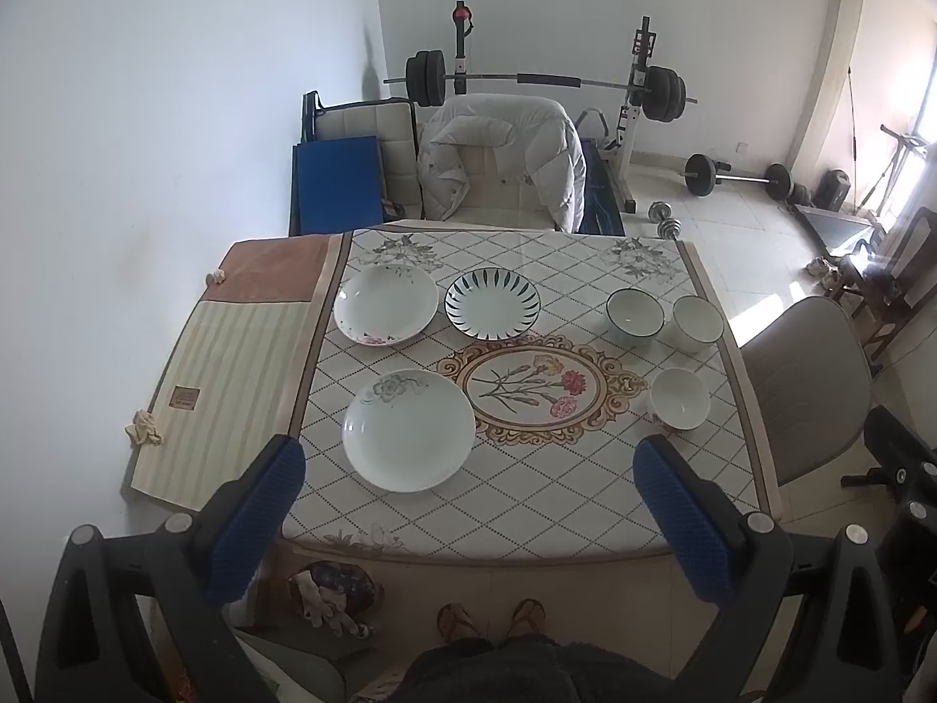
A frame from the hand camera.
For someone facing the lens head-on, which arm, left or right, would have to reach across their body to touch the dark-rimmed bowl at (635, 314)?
right
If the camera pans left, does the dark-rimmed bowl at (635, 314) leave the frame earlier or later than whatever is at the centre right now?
earlier
